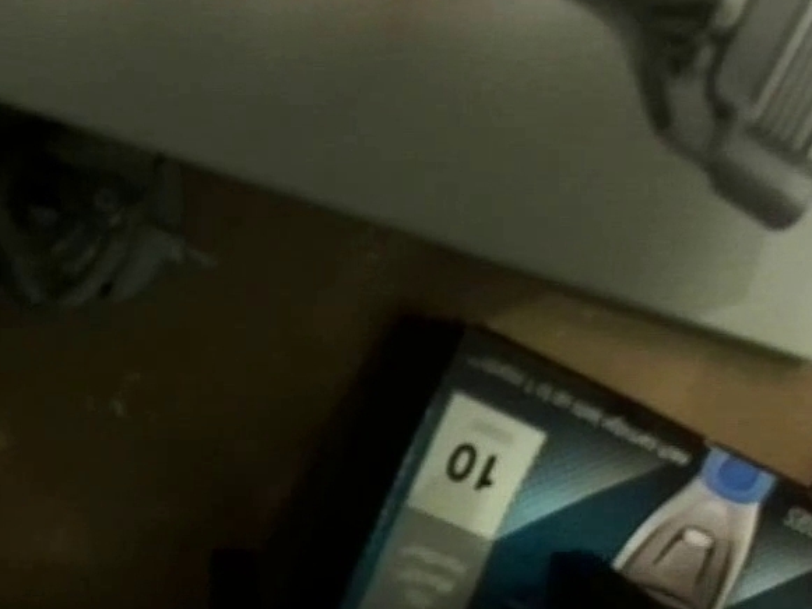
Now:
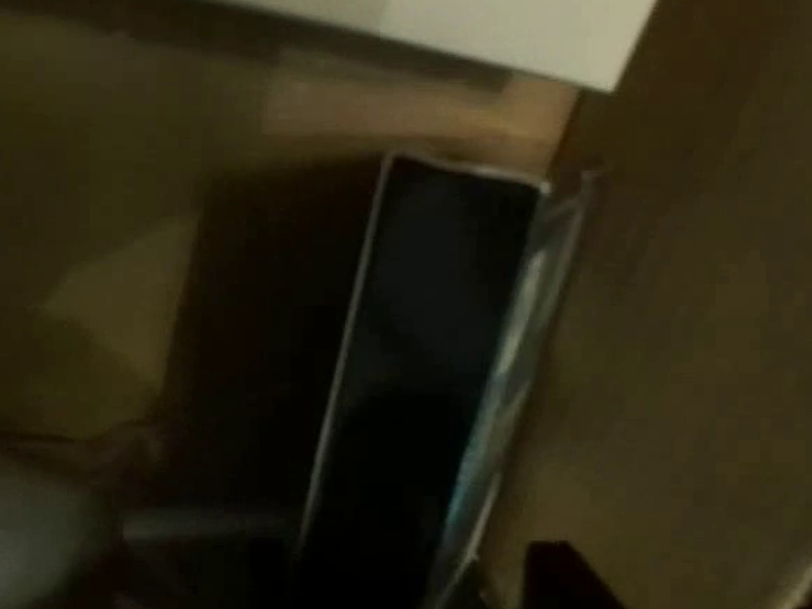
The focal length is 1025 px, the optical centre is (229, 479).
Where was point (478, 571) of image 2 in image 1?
out of view
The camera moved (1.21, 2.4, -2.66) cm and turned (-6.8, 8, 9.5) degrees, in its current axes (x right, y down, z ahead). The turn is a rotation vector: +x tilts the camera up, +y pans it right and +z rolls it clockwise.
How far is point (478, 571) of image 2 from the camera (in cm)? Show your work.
In image 1: out of view, so can't triangulate
Estimated depth ≈ 23.1 cm
